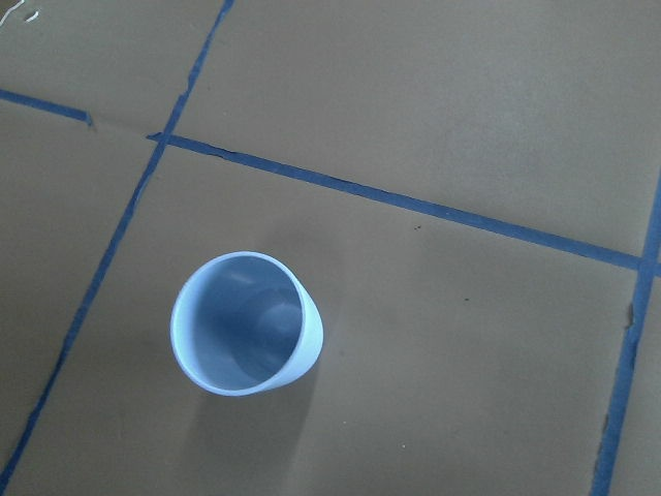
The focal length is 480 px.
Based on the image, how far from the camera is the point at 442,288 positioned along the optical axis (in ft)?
1.149

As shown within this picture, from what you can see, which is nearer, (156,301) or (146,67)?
(156,301)

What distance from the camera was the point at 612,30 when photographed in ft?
1.256

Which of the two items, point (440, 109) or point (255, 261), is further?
point (440, 109)

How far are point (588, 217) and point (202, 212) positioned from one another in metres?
0.300

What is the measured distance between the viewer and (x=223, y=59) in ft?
1.457

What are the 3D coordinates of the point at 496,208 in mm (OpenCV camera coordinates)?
(124, -29, 360)

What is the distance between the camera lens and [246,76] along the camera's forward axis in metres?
0.434

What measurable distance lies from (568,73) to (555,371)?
232 millimetres

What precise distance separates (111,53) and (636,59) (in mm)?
470

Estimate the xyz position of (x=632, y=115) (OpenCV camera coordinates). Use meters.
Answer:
(0.228, -0.099, 0.361)

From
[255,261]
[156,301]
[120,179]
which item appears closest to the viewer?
[255,261]

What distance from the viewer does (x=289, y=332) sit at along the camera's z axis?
355 millimetres

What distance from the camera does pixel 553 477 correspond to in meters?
0.305

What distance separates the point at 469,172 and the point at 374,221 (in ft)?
0.273

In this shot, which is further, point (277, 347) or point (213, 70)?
point (213, 70)

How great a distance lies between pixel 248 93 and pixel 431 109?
0.533ft

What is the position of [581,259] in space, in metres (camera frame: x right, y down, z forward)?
(0.178, 0.010, 0.339)

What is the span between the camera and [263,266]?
28.1cm

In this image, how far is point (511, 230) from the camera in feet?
1.158

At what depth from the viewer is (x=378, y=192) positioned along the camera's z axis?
0.379 meters

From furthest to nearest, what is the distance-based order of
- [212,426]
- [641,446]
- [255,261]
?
1. [212,426]
2. [641,446]
3. [255,261]

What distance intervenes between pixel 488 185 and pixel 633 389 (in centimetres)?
16.9
